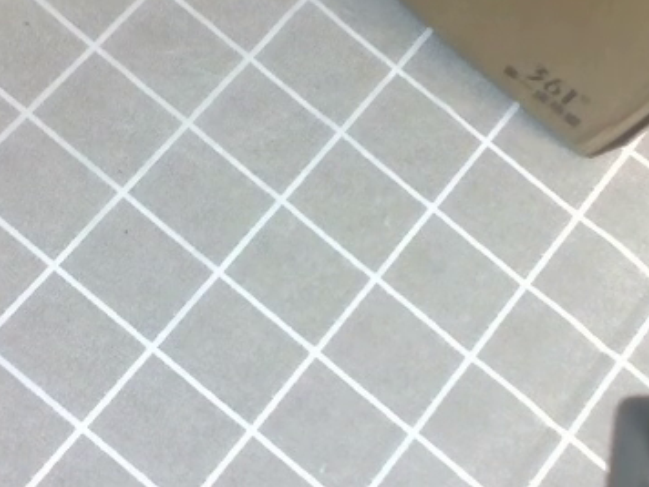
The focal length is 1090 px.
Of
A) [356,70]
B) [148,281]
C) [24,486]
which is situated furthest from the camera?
[356,70]

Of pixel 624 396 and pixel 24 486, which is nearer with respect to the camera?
pixel 24 486

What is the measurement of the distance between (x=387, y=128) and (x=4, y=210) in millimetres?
156

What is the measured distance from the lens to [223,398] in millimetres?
404

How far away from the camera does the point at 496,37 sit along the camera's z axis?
441 millimetres

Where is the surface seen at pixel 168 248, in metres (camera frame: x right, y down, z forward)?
(-0.060, 0.002, 0.416)

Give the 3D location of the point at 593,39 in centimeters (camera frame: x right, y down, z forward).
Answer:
(9.7, -7.4, 40.5)

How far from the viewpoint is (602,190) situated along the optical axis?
1.523ft

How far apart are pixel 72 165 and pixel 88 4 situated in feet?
0.224

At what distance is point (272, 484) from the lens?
399 mm

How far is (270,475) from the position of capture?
0.400 m

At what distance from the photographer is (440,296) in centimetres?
43.5

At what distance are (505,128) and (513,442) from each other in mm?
130

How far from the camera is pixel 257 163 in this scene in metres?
0.434

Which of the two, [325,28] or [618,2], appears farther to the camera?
[325,28]

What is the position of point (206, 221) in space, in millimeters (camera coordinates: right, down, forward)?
(-46, -9, 422)

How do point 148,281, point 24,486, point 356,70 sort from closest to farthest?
point 24,486, point 148,281, point 356,70

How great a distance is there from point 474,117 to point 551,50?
48 mm

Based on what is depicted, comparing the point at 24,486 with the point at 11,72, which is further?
the point at 11,72

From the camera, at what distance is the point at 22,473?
0.380 meters

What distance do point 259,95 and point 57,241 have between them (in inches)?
3.98

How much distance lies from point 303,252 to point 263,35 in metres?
0.093

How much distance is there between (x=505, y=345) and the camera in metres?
0.435
